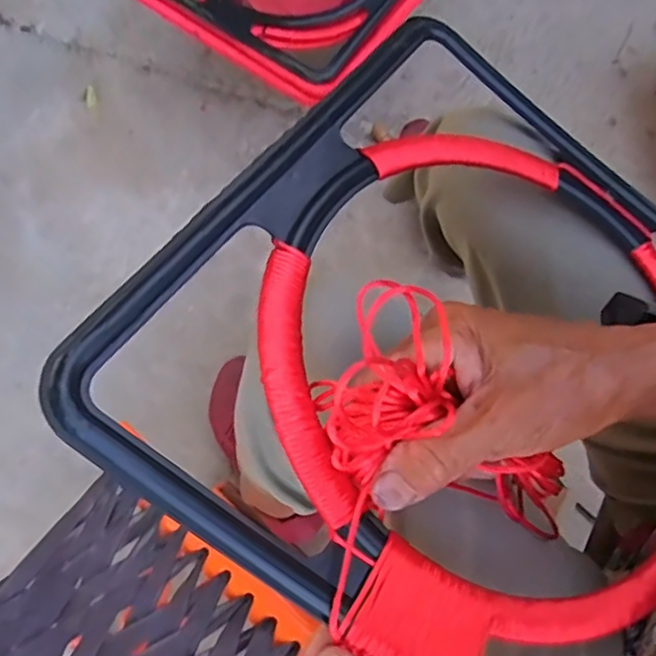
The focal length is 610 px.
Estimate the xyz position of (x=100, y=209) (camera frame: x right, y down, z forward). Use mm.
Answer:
(-311, -158, 904)

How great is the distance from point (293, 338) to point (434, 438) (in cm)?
7.9

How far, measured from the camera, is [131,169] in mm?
927

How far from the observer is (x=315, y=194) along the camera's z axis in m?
0.31

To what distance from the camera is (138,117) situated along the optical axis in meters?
0.96

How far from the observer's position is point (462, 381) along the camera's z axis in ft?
0.78

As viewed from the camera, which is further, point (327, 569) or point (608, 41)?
point (608, 41)

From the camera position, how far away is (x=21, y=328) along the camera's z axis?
853mm

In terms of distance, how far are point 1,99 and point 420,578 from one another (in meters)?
1.02

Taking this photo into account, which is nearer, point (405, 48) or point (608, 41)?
point (405, 48)

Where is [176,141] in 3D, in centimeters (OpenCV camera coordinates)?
(-21.4, -26.5, 94.0)

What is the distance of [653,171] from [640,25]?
0.28m

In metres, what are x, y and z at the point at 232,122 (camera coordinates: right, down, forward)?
(-0.137, -0.301, 0.960)

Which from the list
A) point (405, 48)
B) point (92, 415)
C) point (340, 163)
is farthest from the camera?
point (405, 48)

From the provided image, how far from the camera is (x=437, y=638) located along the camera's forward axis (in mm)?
236

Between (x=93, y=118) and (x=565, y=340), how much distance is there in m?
0.91

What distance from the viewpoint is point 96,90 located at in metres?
0.98

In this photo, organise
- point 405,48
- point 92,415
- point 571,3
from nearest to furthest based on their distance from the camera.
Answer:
point 92,415 < point 405,48 < point 571,3

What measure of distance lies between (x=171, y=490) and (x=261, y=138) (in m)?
0.80

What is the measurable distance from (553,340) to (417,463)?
0.237ft

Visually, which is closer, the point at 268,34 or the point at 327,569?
the point at 327,569

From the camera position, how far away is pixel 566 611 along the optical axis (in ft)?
0.82

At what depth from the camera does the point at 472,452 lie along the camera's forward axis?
22.3 cm
